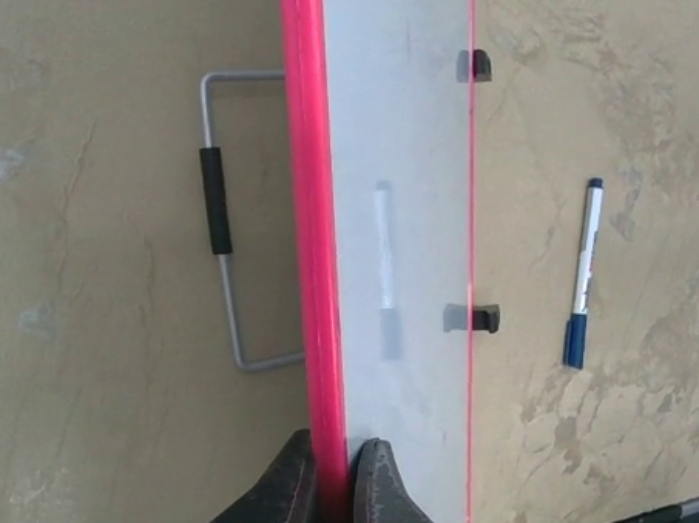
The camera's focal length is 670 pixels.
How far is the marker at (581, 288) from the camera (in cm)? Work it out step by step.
Real size ≈ 14.1 cm
Edges: (572, 367), (594, 177)
Size in the image = √((594 − 572)² + (367 − 177)²) = 191 px
Distance from the camera = focal length × real size / size in the image = 670 × 14.1 / 191 = 49.5 cm
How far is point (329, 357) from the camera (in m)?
0.105
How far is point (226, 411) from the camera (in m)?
0.356
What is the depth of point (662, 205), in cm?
54.2
